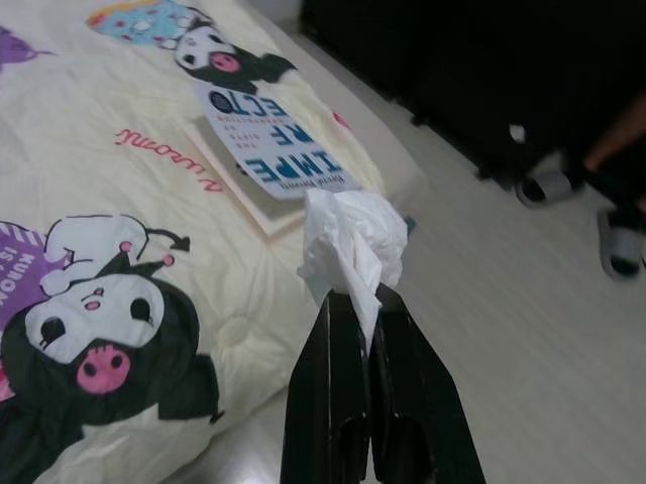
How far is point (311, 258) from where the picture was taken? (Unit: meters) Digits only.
0.109

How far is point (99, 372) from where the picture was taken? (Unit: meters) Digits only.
0.350

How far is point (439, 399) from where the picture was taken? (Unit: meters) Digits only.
0.068

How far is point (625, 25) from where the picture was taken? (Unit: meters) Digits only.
0.868

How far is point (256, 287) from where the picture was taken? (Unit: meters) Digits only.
0.454

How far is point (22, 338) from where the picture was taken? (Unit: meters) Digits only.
0.328

